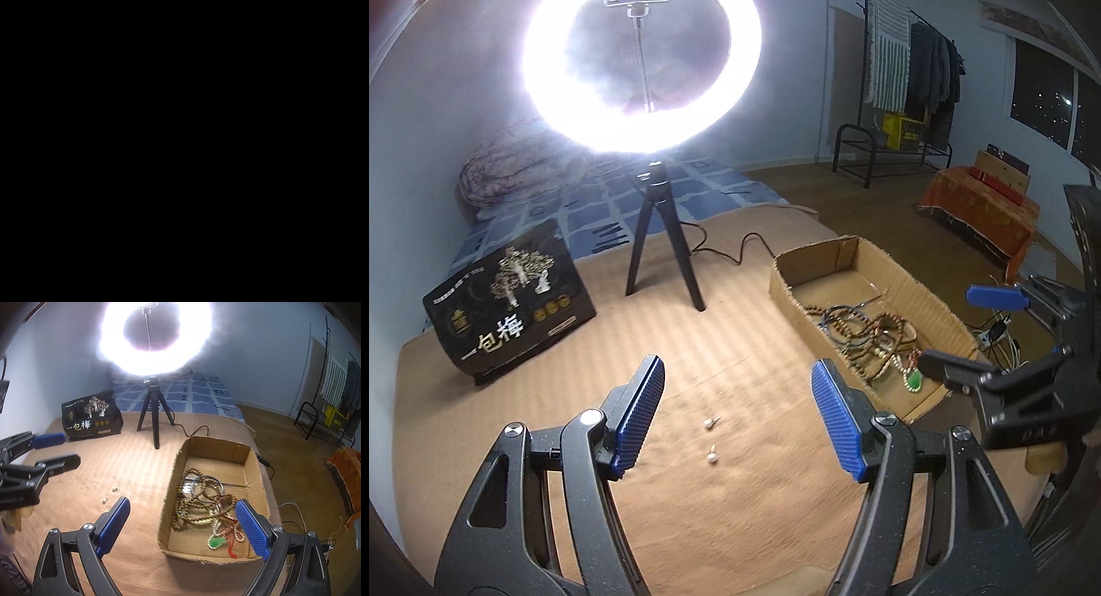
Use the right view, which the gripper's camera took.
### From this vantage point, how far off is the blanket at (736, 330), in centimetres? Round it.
Somewhere near 36 centimetres.

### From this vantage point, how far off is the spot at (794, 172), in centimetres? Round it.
Somewhere near 182 centimetres.

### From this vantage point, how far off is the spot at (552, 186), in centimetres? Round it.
Somewhere near 84 centimetres.

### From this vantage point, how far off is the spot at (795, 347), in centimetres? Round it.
Somewhere near 34 centimetres.

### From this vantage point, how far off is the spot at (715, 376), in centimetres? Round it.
Somewhere near 31 centimetres.

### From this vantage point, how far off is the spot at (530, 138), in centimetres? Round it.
Somewhere near 69 centimetres.

